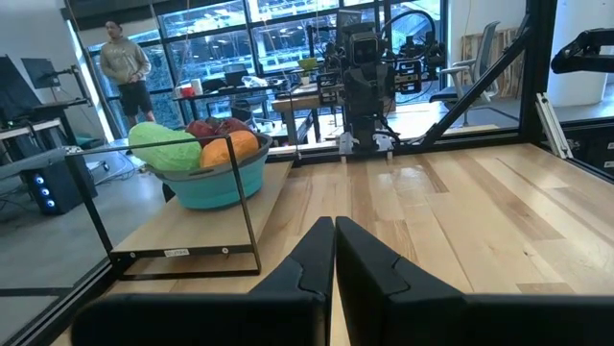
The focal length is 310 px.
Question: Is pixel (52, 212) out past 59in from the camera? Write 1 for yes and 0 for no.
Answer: 1

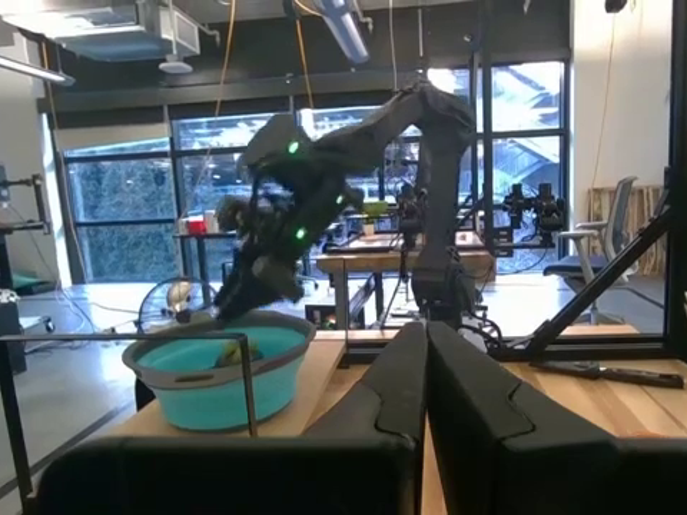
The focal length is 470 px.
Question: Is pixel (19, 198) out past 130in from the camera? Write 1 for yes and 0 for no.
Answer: 1

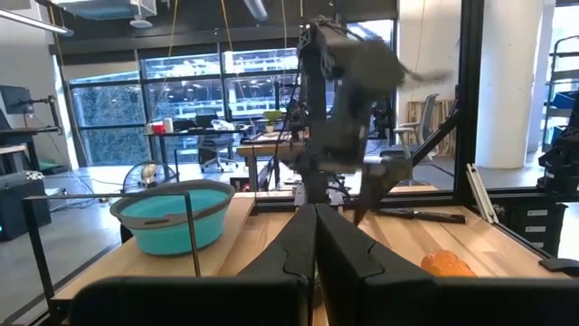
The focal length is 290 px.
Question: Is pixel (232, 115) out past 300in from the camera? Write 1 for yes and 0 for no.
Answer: 0

